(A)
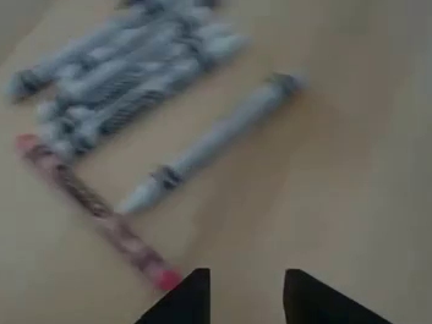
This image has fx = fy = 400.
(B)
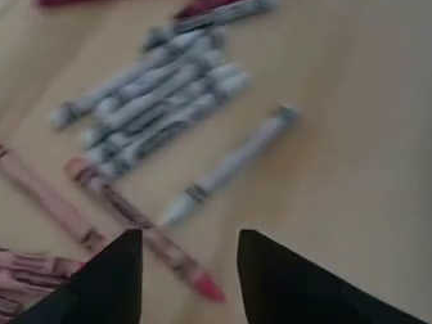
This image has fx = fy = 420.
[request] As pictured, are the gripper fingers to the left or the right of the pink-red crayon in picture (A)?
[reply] Right.
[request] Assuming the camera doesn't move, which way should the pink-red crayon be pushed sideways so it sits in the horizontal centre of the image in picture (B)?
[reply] Right.
